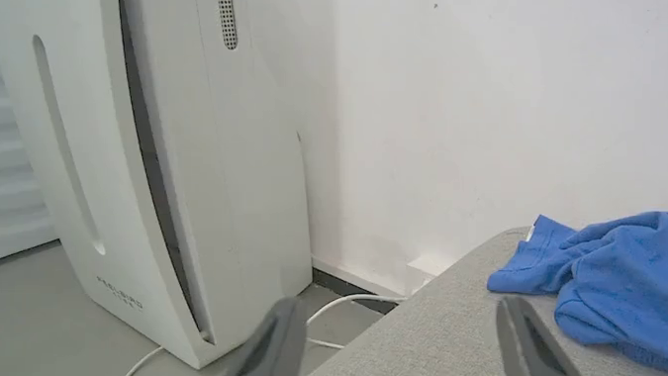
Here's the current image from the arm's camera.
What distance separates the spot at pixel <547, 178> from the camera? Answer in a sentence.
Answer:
From the lens, the spot at pixel <547, 178> is about 0.679 m away.
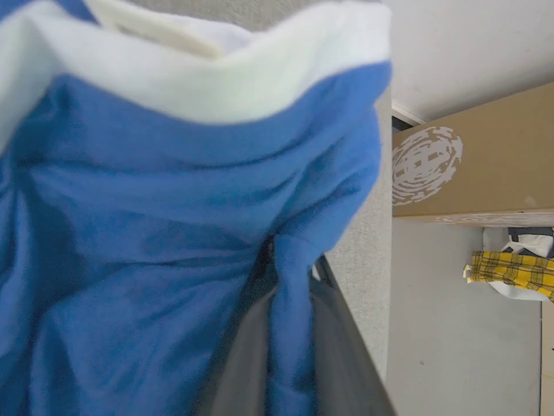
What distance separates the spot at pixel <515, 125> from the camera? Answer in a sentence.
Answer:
From the lens, the spot at pixel <515, 125> is about 0.476 m away.
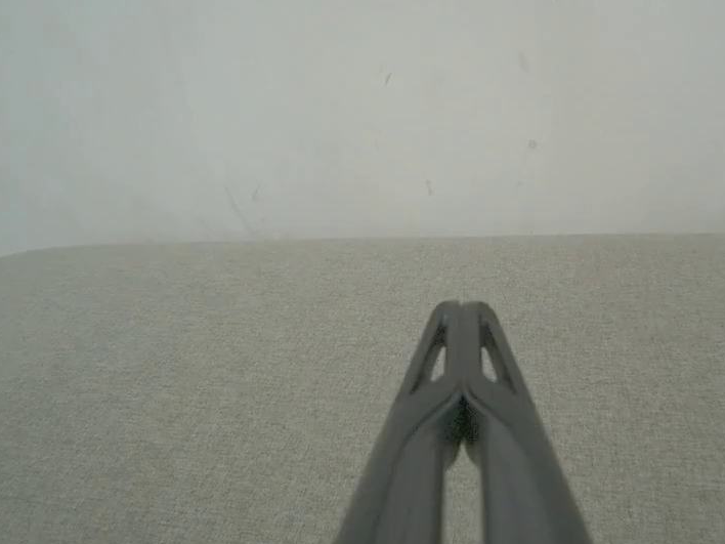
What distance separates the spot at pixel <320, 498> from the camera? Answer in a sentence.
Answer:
From the lens, the spot at pixel <320, 498> is about 0.243 m away.
